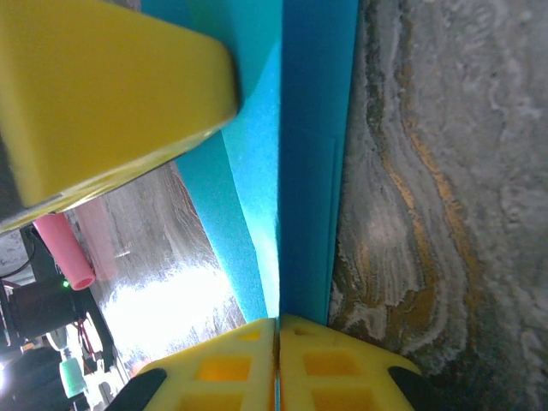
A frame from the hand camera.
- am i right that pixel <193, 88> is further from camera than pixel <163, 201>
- No.
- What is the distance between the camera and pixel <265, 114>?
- Approximately 0.069 meters.
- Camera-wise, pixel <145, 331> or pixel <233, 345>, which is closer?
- Pixel <233, 345>.
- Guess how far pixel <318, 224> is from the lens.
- Approximately 0.073 meters.
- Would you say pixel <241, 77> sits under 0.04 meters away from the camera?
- No.
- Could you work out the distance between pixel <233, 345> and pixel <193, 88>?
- Approximately 0.054 meters.
